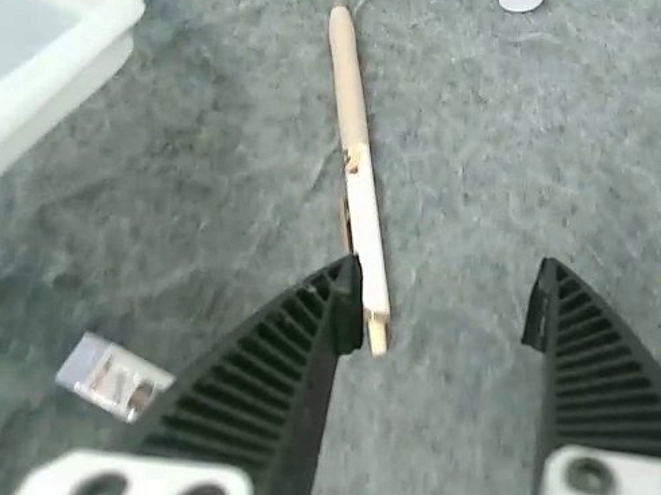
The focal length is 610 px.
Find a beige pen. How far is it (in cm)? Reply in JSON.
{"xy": [341, 31], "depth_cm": 25.7}
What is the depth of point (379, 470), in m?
0.209
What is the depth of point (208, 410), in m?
0.089
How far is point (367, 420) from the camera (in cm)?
21.4
